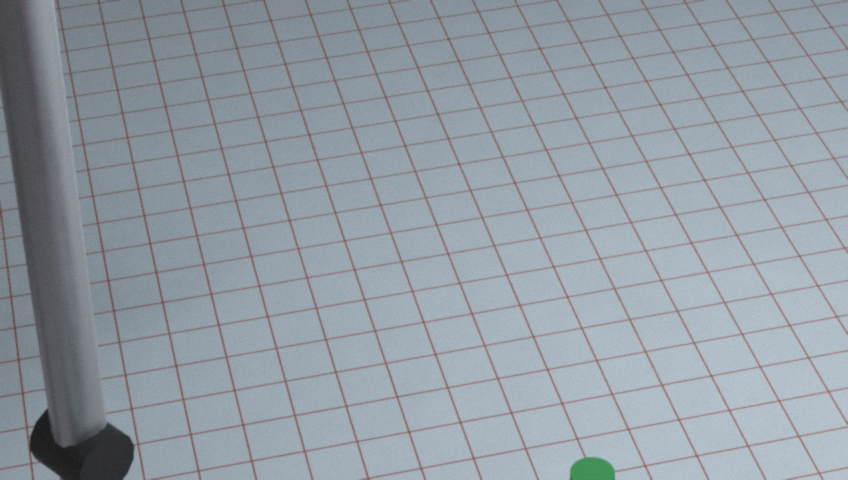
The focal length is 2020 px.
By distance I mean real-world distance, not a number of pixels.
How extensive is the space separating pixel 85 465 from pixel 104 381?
23.7cm

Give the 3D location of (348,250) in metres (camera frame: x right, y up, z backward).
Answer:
(-0.068, -0.010, -1.827)

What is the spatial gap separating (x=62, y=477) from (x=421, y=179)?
1.794 feet

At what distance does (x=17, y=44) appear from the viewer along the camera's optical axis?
126.8cm

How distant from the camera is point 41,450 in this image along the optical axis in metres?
1.491

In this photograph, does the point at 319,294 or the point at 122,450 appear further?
the point at 319,294

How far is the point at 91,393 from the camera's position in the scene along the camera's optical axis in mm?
1451

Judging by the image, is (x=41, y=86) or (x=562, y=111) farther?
(x=562, y=111)

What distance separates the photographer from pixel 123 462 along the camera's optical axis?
58.99 inches

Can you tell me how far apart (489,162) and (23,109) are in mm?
706

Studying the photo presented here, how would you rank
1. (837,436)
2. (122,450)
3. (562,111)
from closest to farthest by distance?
1. (122,450)
2. (837,436)
3. (562,111)

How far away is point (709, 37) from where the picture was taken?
2087 millimetres

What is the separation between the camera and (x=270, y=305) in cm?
176.9

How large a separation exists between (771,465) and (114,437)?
51.8 cm

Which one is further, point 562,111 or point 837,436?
point 562,111

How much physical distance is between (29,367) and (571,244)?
49.3 cm

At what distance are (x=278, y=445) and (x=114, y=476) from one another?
0.575ft

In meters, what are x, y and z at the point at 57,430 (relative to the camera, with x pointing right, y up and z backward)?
(-0.267, -0.139, -1.470)

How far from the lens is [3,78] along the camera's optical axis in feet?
4.235

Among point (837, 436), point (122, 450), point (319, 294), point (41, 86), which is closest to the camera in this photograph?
point (41, 86)

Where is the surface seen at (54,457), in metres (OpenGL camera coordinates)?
(-0.271, -0.160, -1.482)

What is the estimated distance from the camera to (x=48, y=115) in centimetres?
130.5

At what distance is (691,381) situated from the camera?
1.678 m
